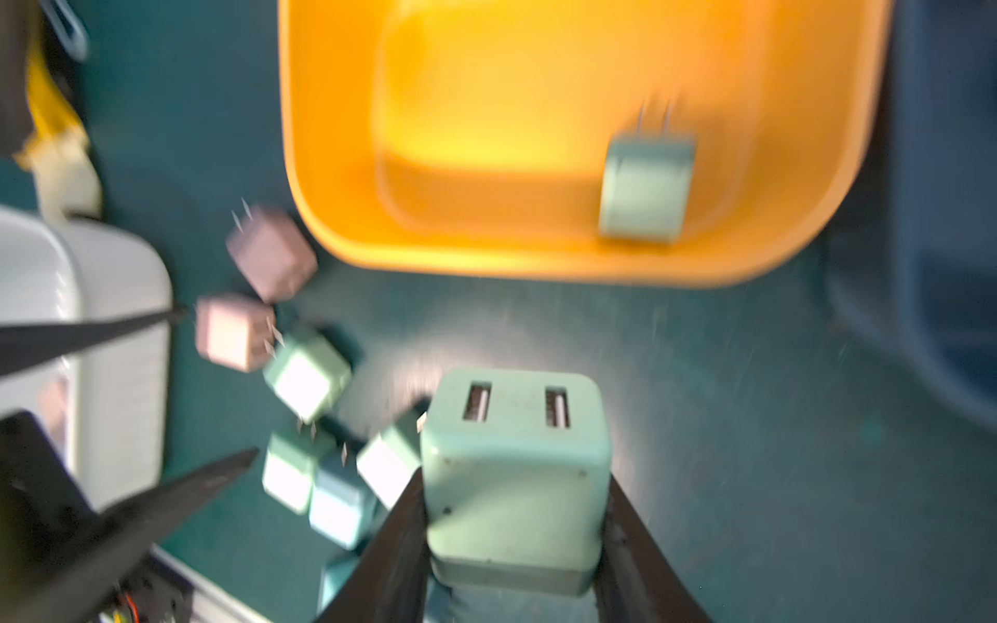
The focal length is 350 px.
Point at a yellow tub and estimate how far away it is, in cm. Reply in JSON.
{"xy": [486, 267], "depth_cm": 16.1}
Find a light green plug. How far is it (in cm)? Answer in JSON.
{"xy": [515, 470], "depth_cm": 7.3}
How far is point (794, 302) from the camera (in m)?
0.19
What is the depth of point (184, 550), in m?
0.33
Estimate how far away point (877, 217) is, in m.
0.14
